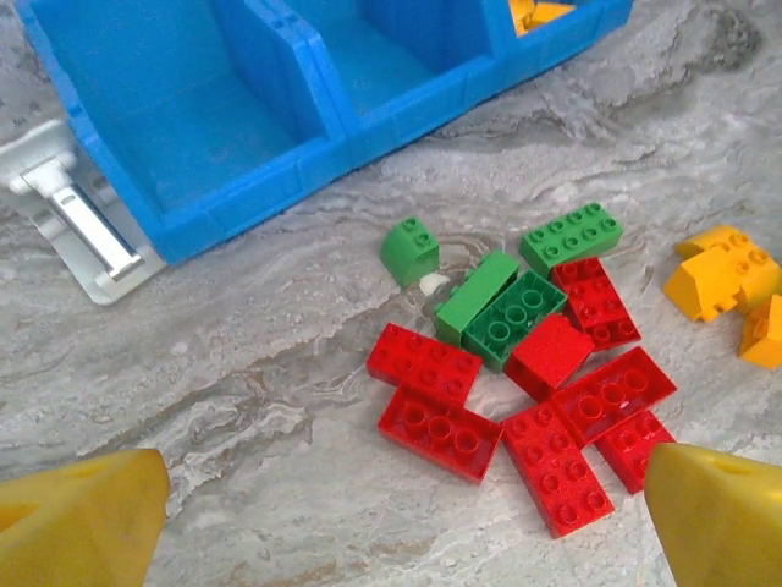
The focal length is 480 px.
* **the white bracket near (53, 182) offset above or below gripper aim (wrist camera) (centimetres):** 0.2 up
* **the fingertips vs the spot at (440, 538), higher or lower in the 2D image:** higher
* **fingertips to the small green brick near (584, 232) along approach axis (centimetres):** 24.5
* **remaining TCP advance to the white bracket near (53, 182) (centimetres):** 24.7
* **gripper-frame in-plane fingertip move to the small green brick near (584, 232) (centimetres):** 12.4 right and 3.1 down
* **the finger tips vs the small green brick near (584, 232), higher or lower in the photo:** lower
